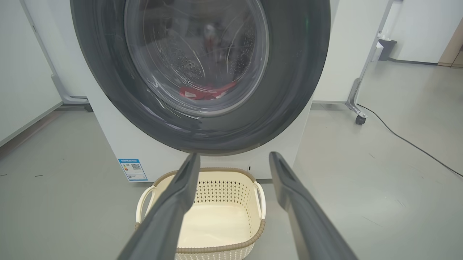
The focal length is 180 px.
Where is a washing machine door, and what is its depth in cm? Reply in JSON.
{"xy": [296, 90], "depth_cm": 33.9}
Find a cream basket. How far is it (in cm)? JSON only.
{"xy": [220, 247], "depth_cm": 31.5}
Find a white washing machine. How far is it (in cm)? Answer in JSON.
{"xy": [119, 144], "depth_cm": 46.4}
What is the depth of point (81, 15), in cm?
27.7
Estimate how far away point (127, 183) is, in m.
0.543
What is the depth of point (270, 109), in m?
0.381
